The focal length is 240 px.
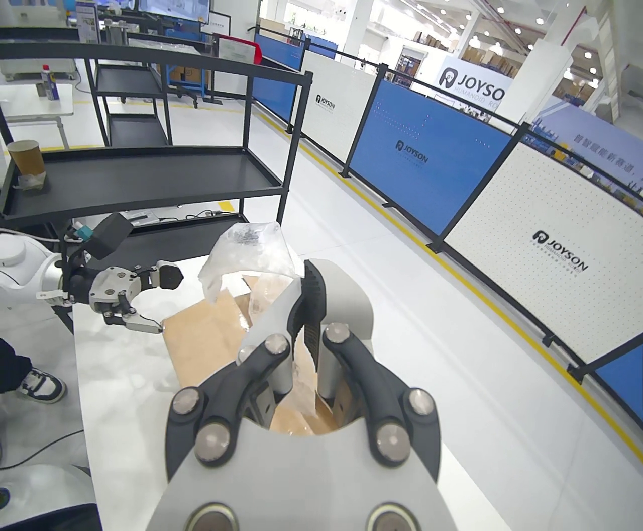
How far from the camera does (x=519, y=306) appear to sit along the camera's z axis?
1900 mm

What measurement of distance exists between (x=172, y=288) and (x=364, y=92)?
9.418 ft

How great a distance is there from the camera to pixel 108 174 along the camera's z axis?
2.212ft

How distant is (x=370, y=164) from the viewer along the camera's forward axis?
2667mm

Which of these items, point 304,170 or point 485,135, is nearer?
point 485,135

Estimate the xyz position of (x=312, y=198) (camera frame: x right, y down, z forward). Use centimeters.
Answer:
(0.9, -66.1, 234.7)

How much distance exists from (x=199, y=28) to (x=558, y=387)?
4.924 meters

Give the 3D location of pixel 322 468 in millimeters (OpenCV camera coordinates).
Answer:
(3, 44, 53)

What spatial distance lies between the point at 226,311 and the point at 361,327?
34.3 cm

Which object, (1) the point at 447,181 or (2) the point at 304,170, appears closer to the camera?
(1) the point at 447,181

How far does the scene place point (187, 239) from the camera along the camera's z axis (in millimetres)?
1013

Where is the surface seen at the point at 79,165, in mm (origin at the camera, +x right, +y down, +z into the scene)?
(-678, -302, 671)

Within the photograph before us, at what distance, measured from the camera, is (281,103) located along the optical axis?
3401 mm

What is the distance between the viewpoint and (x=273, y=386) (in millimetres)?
82

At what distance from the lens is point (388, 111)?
92.01 inches

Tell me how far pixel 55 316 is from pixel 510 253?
287.6 cm

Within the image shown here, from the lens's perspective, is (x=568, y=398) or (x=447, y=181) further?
(x=447, y=181)

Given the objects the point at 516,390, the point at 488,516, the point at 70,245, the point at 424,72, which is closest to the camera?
the point at 70,245

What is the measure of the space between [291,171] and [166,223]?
0.580 metres

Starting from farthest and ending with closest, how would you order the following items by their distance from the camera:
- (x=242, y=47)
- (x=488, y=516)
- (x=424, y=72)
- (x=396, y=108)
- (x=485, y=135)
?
(x=424, y=72), (x=396, y=108), (x=485, y=135), (x=242, y=47), (x=488, y=516)

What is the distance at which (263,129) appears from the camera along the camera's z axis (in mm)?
3214

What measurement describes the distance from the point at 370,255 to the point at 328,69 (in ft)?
7.722

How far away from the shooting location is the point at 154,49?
456mm
